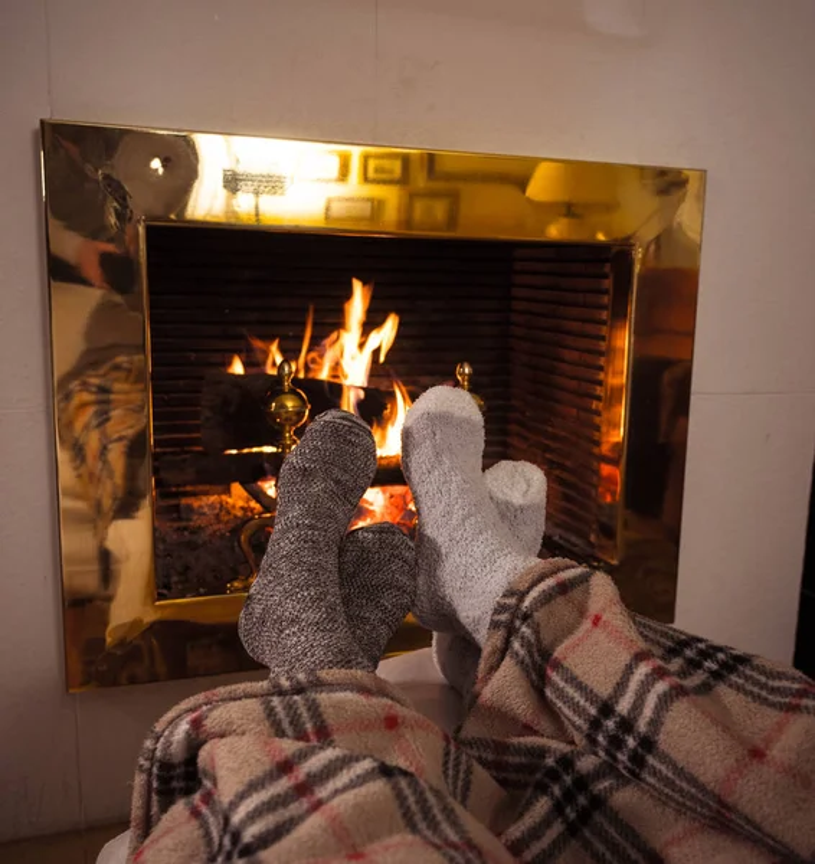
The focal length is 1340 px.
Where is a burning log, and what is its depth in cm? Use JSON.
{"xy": [248, 403], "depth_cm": 198.3}
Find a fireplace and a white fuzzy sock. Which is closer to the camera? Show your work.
Fireplace: pixel (354, 342), depth ≈ 202.1 cm
White fuzzy sock: pixel (457, 517), depth ≈ 143.5 cm
Comparison: 143.5 < 202.1
Closer to the camera: white fuzzy sock
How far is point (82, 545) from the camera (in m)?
1.644
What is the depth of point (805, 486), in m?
1.998
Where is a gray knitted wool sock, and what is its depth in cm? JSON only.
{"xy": [311, 552], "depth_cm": 135.4}
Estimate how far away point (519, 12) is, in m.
1.710
